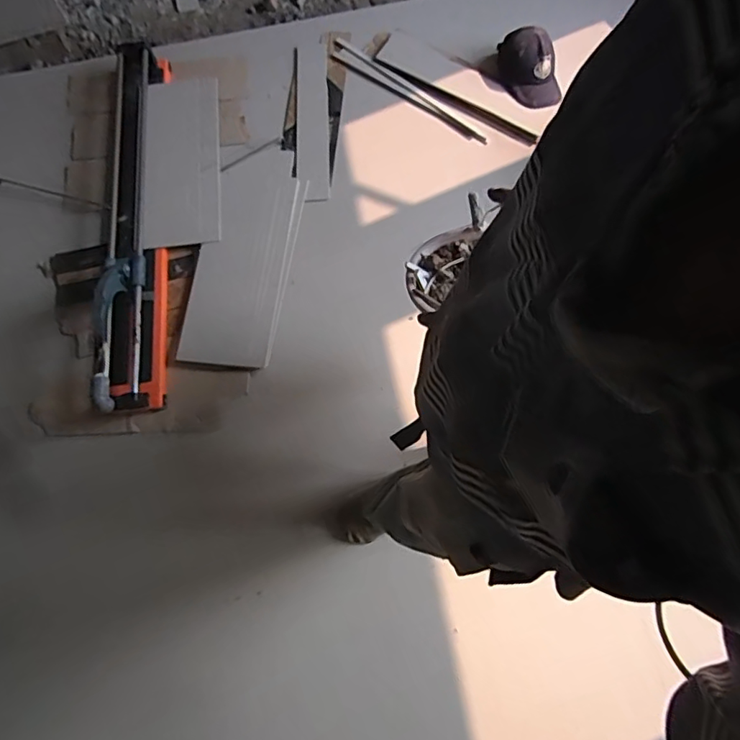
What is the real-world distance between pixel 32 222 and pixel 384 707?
168.4cm

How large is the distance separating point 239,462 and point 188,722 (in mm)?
706

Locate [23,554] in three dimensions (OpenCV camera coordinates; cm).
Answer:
(-99.3, 52.8, 153.3)

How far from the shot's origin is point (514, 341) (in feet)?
1.115

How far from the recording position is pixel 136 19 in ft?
6.275

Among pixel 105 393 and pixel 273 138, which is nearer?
pixel 105 393

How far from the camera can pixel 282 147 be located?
1.631 m

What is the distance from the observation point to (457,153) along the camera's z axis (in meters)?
1.598

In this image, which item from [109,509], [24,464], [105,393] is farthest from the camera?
[24,464]

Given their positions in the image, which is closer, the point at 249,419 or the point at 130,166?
the point at 249,419

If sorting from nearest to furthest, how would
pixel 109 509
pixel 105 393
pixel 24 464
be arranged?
pixel 105 393, pixel 109 509, pixel 24 464

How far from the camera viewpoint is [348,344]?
4.818ft

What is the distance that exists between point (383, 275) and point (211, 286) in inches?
19.02

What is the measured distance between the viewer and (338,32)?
1746 mm

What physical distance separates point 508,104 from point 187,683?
1.903 metres

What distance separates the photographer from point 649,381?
19.0 centimetres

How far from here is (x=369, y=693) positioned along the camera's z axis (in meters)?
1.455

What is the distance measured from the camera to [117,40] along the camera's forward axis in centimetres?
193.5

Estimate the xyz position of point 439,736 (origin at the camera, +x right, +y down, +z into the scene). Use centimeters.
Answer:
(17.6, 93.2, 135.6)

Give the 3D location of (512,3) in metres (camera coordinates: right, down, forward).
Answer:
(0.475, -1.222, 1.756)

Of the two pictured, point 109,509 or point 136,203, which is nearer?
point 109,509

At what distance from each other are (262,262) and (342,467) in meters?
0.622

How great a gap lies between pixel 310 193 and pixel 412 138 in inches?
14.26
